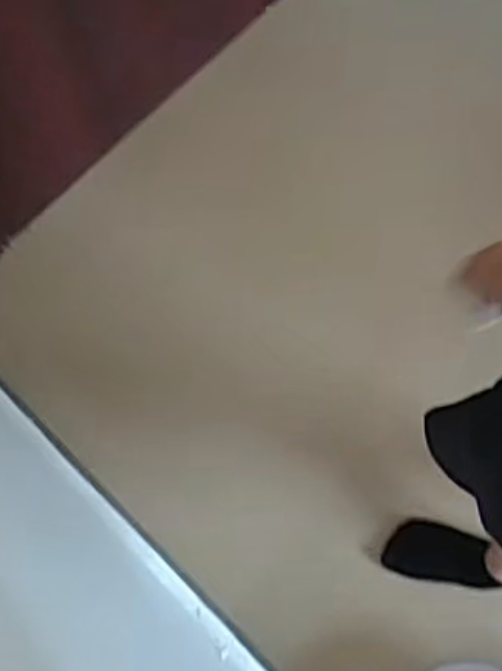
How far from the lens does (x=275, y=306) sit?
1.692m

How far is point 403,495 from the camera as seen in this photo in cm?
142.3

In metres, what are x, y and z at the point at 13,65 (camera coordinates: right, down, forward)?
(-0.417, -0.475, 1.527)

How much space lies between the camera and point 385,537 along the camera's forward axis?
139.2 cm

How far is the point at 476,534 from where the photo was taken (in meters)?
1.349

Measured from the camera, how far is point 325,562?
1.380 metres

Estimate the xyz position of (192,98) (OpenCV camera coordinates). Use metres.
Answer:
(-0.111, -0.450, 1.632)

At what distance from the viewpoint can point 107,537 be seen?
1.241 metres

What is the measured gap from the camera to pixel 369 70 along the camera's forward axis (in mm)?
1741

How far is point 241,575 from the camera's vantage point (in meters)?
1.368

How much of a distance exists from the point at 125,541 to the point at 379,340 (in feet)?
2.218

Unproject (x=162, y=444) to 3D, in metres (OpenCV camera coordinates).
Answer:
(-0.143, 0.174, 1.493)

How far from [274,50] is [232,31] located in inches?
3.53

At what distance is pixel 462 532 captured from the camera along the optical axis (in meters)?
1.366

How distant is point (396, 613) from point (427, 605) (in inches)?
1.82

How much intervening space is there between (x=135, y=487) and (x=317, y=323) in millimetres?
484
